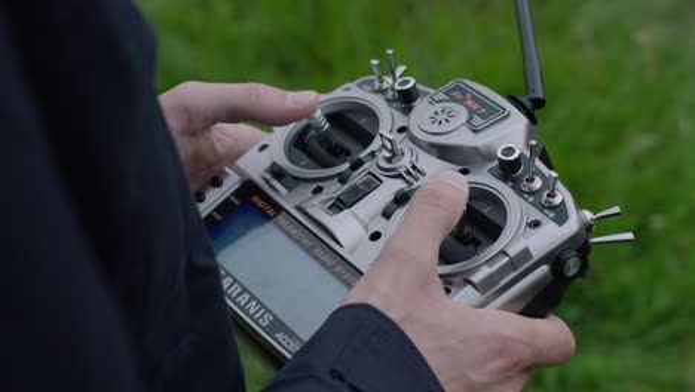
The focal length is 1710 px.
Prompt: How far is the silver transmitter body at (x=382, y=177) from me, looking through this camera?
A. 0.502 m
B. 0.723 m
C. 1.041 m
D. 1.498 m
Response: B

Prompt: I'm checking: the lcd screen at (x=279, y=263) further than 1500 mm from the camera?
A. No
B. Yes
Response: A

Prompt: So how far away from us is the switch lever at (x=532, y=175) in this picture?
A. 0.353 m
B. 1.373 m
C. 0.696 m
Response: C

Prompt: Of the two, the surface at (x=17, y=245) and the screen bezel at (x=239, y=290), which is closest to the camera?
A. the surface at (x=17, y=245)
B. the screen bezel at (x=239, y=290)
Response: A

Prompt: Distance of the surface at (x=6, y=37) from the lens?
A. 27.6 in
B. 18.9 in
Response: B

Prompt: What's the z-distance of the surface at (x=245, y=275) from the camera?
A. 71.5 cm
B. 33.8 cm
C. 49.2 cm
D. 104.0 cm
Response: A

